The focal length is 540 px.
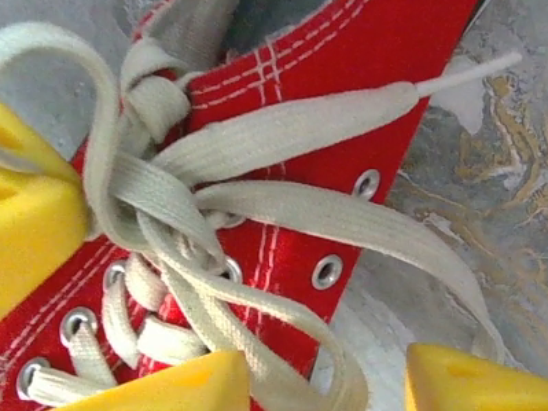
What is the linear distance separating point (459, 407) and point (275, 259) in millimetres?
48

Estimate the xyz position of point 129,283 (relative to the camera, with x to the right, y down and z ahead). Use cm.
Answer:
(-3.1, 1.7, 12.1)

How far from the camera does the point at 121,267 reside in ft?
0.43

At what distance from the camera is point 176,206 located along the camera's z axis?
0.312 ft

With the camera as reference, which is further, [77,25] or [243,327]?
[77,25]

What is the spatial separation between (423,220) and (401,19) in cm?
6.5

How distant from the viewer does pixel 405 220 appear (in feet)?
0.36

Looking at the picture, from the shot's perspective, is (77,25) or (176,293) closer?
(176,293)

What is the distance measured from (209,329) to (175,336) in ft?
0.04

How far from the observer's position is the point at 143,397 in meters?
0.08

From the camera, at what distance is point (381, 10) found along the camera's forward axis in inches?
3.74

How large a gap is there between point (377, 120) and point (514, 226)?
65mm

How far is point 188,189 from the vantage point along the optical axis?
98mm

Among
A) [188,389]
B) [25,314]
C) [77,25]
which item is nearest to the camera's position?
[188,389]

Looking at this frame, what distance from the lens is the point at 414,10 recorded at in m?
0.10

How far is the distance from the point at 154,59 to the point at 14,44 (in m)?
0.03

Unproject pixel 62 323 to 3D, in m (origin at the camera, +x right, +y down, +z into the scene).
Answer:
(-0.051, 0.028, 0.137)

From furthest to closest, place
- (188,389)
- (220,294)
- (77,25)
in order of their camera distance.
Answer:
(77,25), (220,294), (188,389)

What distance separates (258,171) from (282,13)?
3.2cm

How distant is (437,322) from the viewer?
14.6 cm

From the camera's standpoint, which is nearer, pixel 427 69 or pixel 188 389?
pixel 188 389

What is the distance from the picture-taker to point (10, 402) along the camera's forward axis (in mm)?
139

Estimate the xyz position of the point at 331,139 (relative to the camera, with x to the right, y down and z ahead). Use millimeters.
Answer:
(10, -12, 95)
